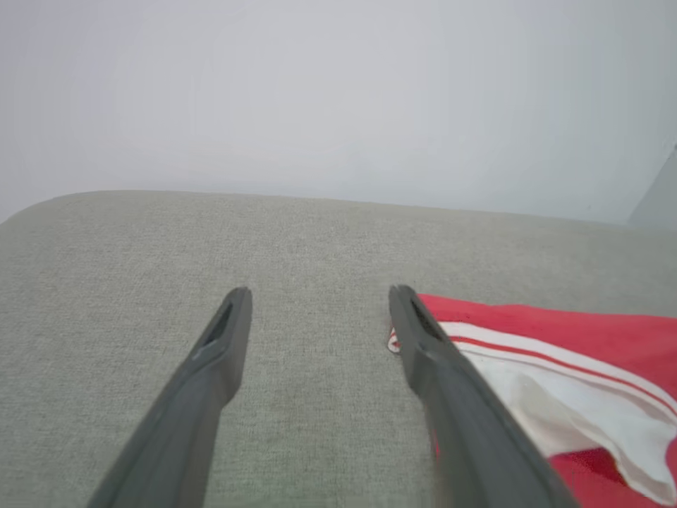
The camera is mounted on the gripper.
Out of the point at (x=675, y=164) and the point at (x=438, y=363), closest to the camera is the point at (x=438, y=363).
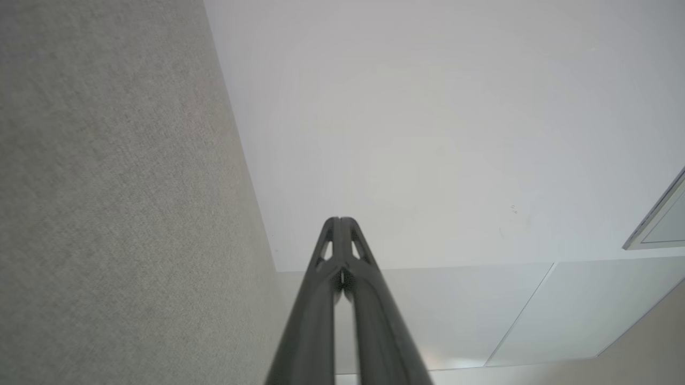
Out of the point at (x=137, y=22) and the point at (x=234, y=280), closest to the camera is the point at (x=137, y=22).
